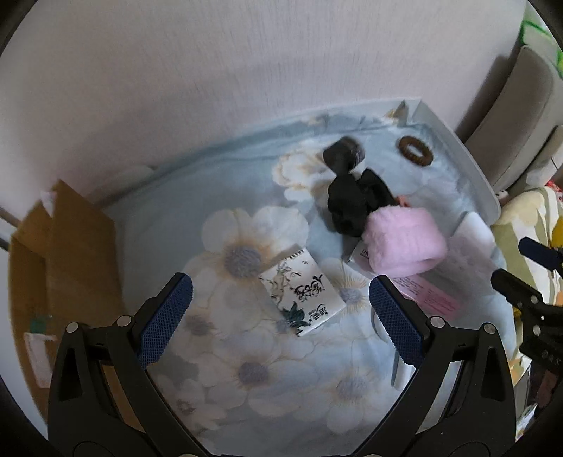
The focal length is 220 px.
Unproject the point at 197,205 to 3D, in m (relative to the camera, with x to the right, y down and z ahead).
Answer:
(-0.092, -0.022, 0.226)

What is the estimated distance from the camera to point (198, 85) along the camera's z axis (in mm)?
180

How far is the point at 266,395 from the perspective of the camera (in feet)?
0.47

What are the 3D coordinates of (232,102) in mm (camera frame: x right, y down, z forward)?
(-55, -137, 211)

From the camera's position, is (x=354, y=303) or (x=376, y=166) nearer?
(x=354, y=303)

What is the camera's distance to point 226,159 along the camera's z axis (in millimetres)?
247

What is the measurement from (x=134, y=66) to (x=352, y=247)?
268 millimetres

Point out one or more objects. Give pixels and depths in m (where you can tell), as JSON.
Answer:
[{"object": "tissue pack", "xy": [302, 290], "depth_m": 0.177}, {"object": "cardboard box", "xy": [63, 267]}]

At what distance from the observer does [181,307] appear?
0.09m

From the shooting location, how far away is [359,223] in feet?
0.58

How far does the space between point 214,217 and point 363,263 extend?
0.501 feet

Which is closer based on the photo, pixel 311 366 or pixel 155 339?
pixel 155 339

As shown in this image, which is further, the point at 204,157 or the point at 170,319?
the point at 204,157

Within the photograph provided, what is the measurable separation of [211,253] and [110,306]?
5.16 inches

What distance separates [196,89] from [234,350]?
0.26m

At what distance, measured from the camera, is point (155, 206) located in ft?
0.74

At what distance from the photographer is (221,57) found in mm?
164

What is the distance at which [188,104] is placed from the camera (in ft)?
0.62
